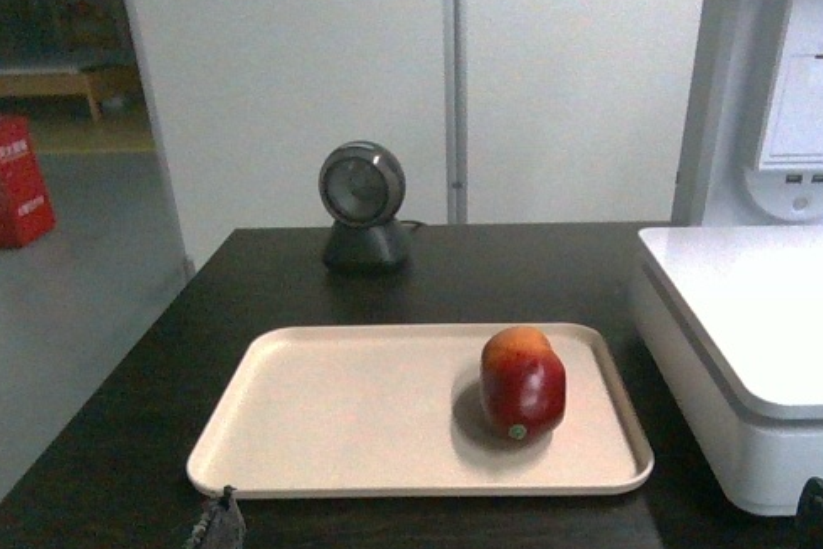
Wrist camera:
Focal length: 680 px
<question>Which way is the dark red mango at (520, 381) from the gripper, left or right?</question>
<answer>right</answer>
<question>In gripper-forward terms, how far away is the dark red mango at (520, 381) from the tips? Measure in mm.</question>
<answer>299</answer>
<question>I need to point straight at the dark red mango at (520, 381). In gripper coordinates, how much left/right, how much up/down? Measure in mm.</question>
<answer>37 to the right; 162 down</answer>
